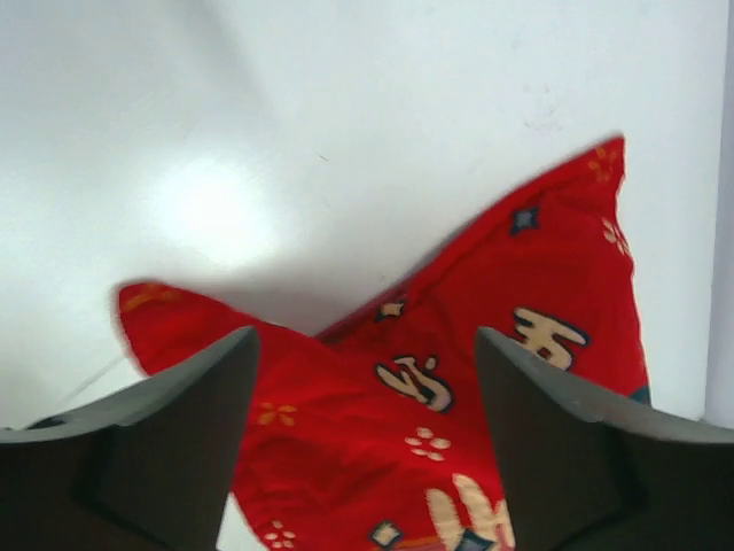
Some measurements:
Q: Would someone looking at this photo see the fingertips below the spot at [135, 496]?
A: No.
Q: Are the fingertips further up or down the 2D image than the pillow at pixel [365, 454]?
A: In the 2D image, the fingertips appear further up.
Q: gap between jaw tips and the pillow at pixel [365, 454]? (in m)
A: The pillow at pixel [365, 454] is 0.176 meters away.
